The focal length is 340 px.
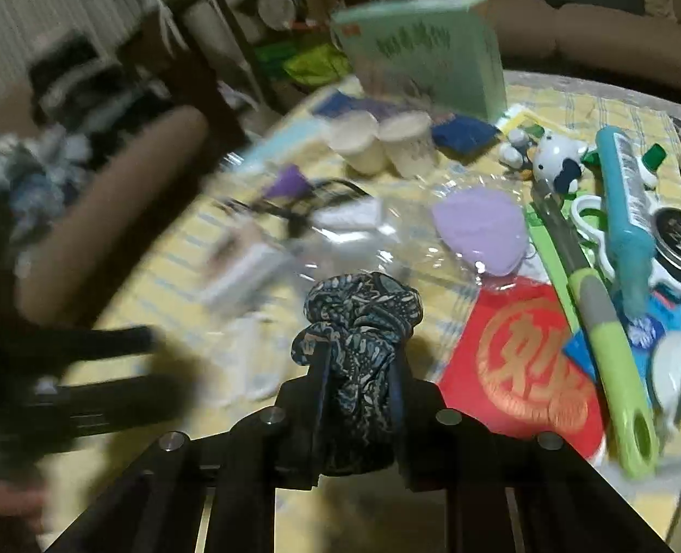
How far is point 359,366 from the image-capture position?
0.10m

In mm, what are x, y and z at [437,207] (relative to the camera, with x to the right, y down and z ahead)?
(66, -47, 219)

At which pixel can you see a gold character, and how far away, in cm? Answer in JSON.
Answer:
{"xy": [524, 366], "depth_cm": 15.3}

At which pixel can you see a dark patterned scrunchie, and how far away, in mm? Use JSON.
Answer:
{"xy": [361, 306], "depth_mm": 117}

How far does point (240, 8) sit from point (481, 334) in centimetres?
191.9

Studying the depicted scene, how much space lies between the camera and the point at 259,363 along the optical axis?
208mm

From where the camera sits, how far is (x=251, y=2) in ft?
4.06

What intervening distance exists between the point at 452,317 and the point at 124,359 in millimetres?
290

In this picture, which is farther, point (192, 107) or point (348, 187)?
point (192, 107)

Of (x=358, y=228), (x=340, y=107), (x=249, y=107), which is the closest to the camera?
(x=358, y=228)

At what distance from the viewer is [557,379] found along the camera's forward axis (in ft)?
0.46

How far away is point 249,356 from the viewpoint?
213 millimetres

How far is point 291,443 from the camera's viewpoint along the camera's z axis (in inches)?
2.71

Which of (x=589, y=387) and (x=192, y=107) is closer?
(x=589, y=387)

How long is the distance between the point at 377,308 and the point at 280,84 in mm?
1579

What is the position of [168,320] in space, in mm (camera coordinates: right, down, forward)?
(-157, 41, 277)

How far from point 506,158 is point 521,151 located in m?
0.01

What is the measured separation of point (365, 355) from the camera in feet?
0.34

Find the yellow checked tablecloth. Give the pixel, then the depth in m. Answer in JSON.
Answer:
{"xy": [557, 100], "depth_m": 0.289}

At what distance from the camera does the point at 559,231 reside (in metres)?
0.18
